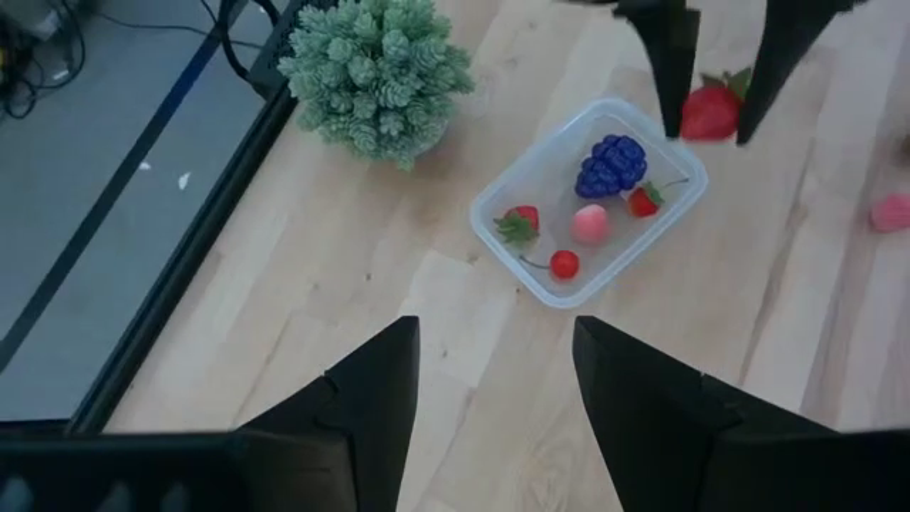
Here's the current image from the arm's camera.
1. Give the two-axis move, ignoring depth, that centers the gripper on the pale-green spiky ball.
The offset is 7 centimetres left and 7 centimetres up.
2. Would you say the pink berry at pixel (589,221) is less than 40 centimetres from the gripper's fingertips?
Yes
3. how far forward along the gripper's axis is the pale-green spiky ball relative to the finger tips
Roughly 27 centimetres ahead of the tips.
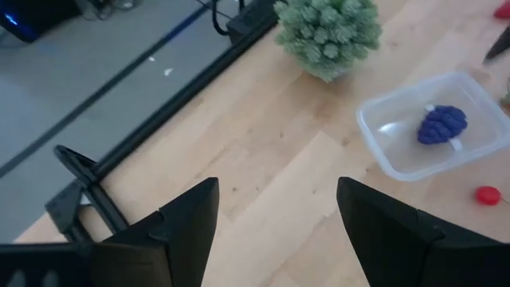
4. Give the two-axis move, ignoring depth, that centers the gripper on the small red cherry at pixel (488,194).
The offset is 29 centimetres right and 12 centimetres down.
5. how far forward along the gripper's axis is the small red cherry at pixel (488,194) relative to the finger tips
Roughly 19 centimetres ahead of the tips.
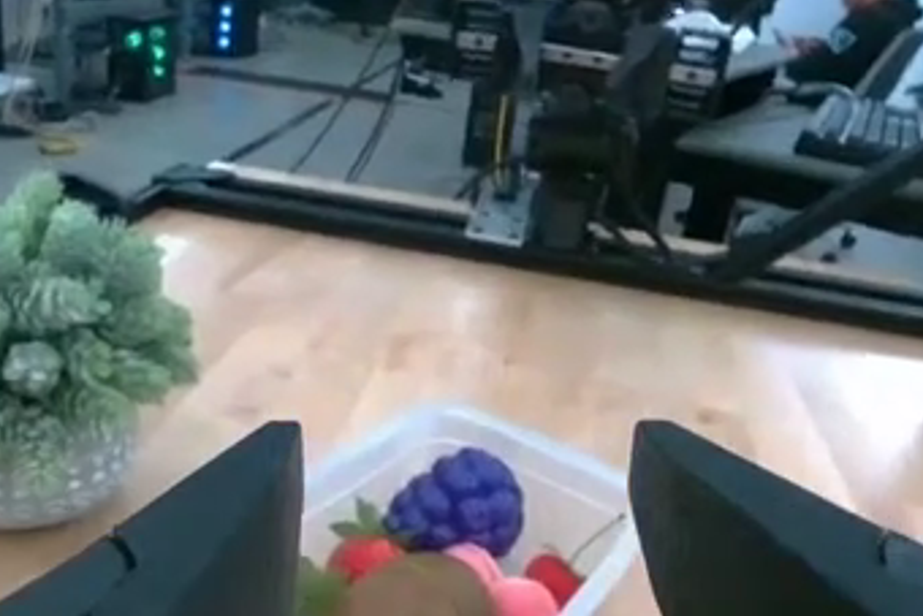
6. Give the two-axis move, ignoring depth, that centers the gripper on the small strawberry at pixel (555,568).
The offset is 6 centimetres right and 17 centimetres down.
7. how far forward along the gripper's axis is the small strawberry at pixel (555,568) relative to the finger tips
Roughly 22 centimetres ahead of the tips.
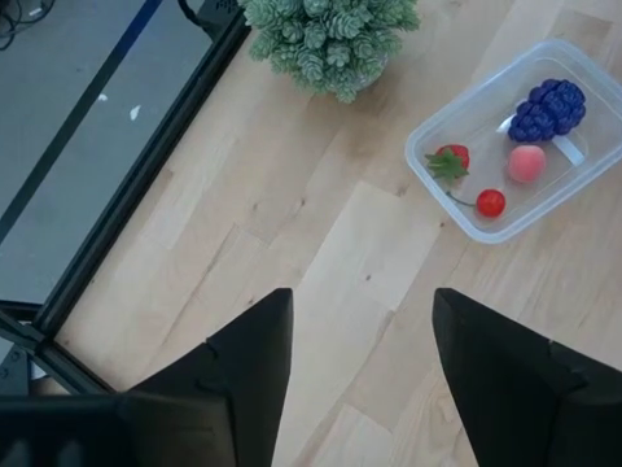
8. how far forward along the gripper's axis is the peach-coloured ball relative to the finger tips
Roughly 27 centimetres ahead of the tips.
